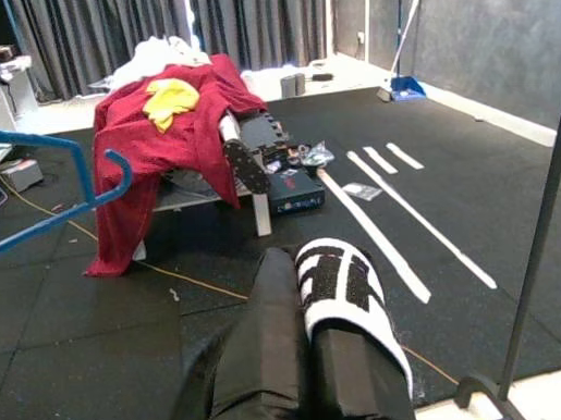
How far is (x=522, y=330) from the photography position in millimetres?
765

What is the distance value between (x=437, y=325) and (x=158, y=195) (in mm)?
940

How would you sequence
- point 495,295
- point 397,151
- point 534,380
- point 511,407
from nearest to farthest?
1. point 511,407
2. point 534,380
3. point 495,295
4. point 397,151

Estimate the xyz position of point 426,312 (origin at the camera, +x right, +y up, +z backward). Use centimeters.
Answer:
(39.1, -27.6, -119.3)

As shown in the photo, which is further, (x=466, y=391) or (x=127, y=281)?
(x=127, y=281)

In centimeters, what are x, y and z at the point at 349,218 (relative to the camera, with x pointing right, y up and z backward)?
(25.0, -3.0, -161.9)

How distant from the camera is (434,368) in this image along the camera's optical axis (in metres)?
1.044

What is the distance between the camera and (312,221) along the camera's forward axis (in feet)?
5.316

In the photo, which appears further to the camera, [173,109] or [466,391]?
[173,109]

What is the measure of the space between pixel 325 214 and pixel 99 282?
2.687ft

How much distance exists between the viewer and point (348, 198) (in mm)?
1747

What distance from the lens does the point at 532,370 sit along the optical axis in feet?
3.389

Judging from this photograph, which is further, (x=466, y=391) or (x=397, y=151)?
(x=397, y=151)

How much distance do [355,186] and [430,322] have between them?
0.774 metres

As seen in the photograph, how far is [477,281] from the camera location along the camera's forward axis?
1.289m

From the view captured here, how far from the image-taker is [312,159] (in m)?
1.931

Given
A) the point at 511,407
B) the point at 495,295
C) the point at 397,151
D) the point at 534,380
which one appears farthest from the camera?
the point at 397,151

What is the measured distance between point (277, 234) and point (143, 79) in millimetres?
734

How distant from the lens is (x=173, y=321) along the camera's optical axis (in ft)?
3.996

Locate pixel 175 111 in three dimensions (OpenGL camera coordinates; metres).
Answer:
(-0.321, 0.303, -1.339)

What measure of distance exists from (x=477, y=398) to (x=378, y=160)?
4.060ft

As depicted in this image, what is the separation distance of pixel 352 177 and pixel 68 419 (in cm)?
135.7

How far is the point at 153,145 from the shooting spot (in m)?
1.249
